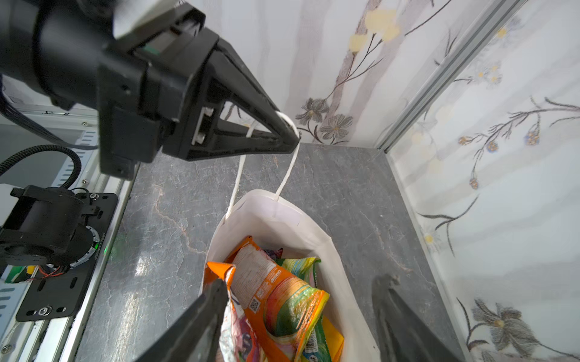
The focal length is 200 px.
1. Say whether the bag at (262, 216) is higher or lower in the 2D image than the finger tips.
higher
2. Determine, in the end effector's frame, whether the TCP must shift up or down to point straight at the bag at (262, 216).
down
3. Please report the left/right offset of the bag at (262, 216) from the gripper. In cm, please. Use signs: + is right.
-4.2
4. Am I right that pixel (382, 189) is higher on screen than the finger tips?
yes
